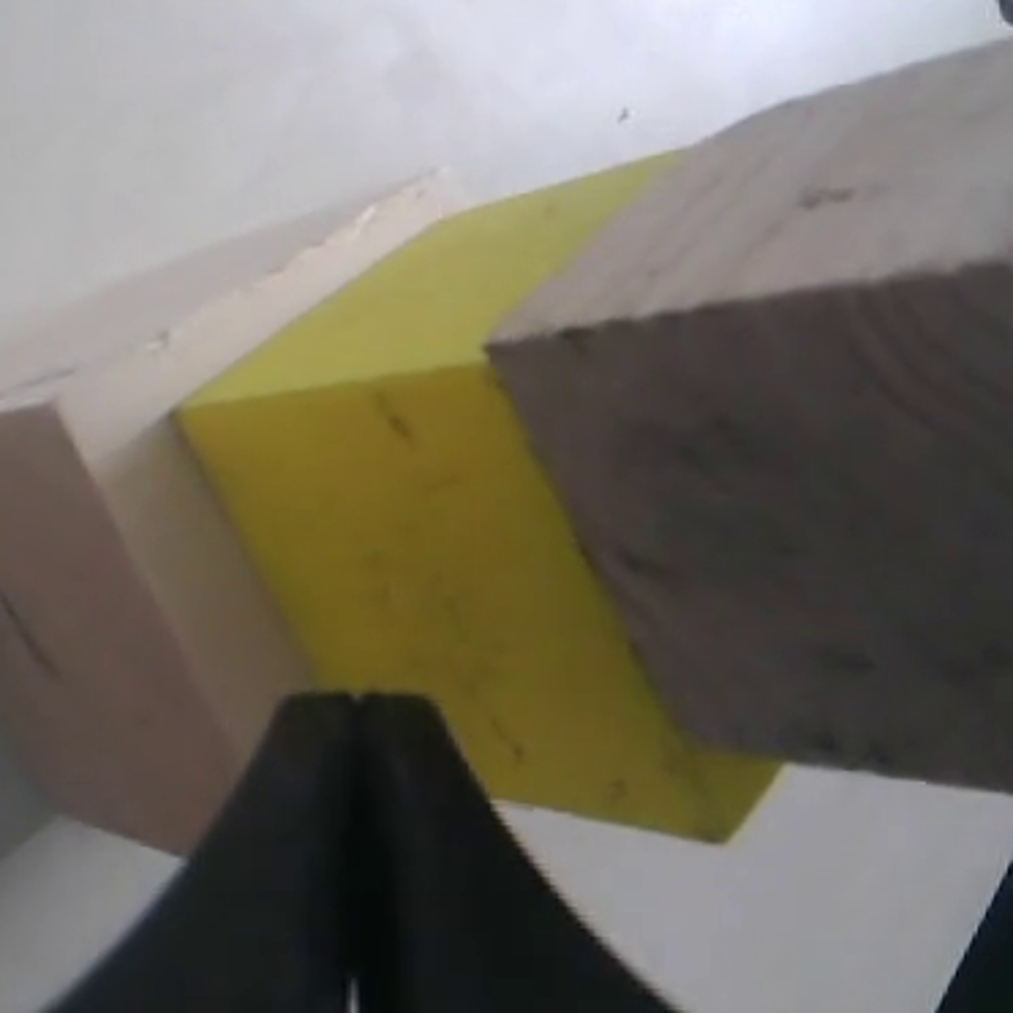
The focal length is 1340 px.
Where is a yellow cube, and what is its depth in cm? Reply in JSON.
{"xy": [368, 458], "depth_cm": 15.1}
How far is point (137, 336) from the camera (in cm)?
18.4
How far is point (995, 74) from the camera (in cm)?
12.3
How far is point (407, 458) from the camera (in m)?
0.146
